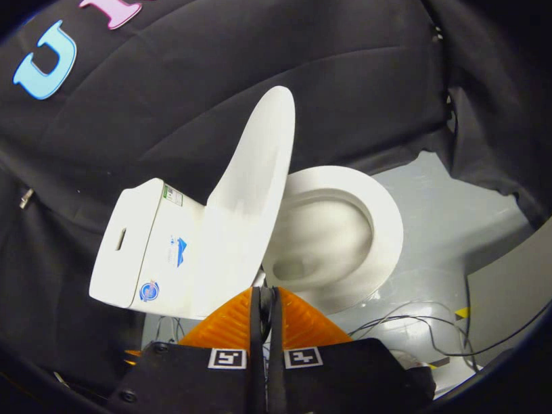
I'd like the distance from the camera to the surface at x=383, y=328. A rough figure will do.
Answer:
61 cm
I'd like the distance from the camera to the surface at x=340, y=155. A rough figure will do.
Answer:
84 cm
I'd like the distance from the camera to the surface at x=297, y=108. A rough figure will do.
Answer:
63 cm
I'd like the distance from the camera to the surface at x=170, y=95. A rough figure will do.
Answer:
51 cm
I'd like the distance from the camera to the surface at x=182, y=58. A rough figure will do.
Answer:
42 cm
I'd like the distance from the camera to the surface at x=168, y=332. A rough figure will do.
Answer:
95 cm
